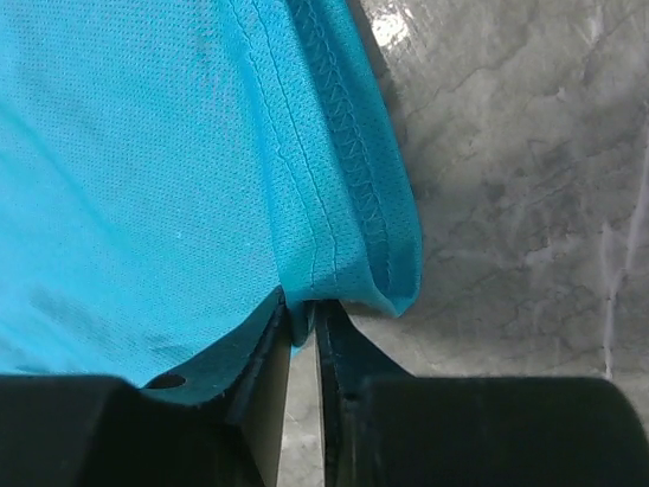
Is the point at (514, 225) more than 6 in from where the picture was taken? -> No.
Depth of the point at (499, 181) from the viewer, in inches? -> About 4.4 in.
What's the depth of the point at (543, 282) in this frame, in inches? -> About 4.6 in.
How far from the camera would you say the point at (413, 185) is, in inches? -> About 4.7 in.
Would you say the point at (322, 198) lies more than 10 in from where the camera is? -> No.
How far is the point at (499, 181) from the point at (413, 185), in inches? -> About 0.8 in.
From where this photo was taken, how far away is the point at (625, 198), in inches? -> About 4.0 in.
